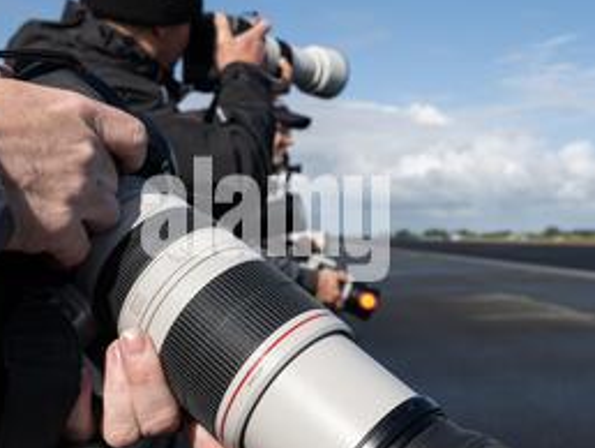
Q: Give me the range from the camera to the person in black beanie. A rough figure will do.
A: 9 feet.
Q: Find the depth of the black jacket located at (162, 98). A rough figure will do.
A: 9 feet.
